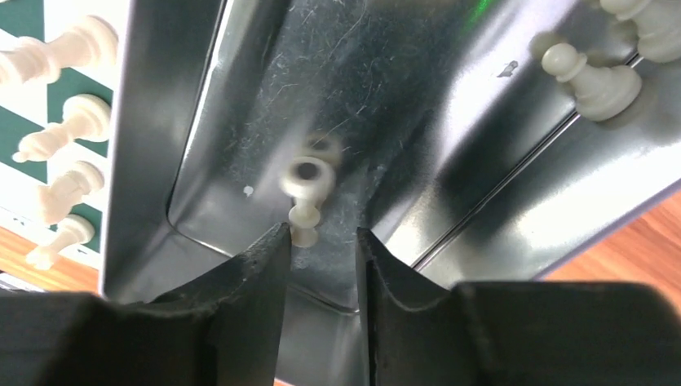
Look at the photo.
Going by depth from the camera, is pixel [592, 326] the nearer one relative to pixel [144, 174]?
A. No B. Yes
=> B.
which of pixel [222, 187] and pixel [281, 96] does the camera see from farther away
A. pixel [281, 96] B. pixel [222, 187]
=> B.
At what distance from the camera does pixel [245, 137] appear?
A. 25 inches B. 12 inches C. 5 inches
=> C.
How far does pixel [296, 306] lie from the point of view of this shot?
A. 4 inches B. 11 inches C. 7 inches D. 18 inches
=> C.
